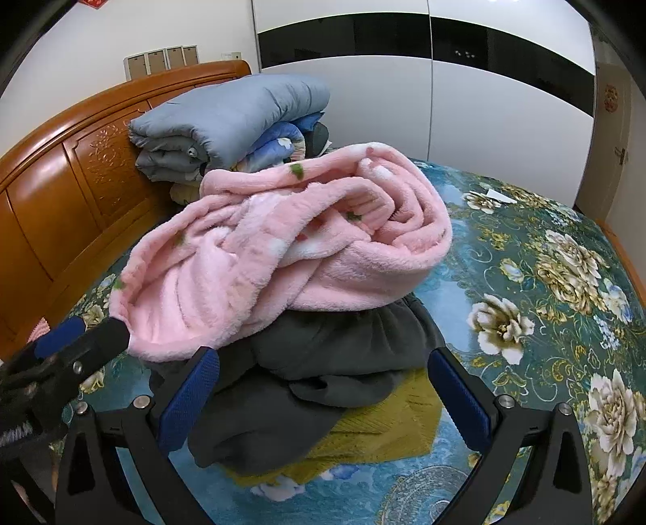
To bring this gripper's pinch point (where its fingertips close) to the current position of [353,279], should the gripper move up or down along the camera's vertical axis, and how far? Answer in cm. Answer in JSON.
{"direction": "up", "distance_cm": 3.6}

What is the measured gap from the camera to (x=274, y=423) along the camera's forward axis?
0.668 feet

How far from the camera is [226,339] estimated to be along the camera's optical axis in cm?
13.3

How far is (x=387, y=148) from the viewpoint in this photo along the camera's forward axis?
0.621 ft

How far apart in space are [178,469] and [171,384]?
365 millimetres

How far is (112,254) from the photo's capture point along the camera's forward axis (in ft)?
2.23

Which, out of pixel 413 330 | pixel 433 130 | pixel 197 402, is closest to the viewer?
pixel 197 402

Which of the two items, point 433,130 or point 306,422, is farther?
point 433,130

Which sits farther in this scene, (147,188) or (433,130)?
(433,130)

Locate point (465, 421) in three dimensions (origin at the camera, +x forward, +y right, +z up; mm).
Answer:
(72, 56, -54)

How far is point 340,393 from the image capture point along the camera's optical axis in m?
0.20

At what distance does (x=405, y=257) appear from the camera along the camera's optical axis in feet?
0.52

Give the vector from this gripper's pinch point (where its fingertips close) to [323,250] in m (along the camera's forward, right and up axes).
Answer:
(0.030, 0.001, 0.055)

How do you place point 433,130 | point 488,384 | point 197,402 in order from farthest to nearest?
point 433,130, point 488,384, point 197,402

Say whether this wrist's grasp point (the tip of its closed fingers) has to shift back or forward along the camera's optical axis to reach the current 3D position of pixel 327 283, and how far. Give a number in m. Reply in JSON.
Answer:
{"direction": "forward", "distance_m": 0.046}

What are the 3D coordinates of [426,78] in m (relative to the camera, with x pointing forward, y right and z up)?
(0.842, 0.531, 0.993)

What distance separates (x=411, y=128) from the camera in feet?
3.52

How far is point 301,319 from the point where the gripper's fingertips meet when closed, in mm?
63

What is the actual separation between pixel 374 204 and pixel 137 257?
0.17 metres

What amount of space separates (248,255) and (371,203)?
9.1 cm

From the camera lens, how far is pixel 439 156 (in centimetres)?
110.4

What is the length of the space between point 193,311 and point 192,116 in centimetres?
61.9

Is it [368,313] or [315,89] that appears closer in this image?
[368,313]

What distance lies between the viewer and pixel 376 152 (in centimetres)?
18.9

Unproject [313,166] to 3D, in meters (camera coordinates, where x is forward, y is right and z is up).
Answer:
(0.189, -0.005, 0.092)

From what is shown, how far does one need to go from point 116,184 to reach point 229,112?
1.645 ft

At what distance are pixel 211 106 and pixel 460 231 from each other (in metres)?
0.77
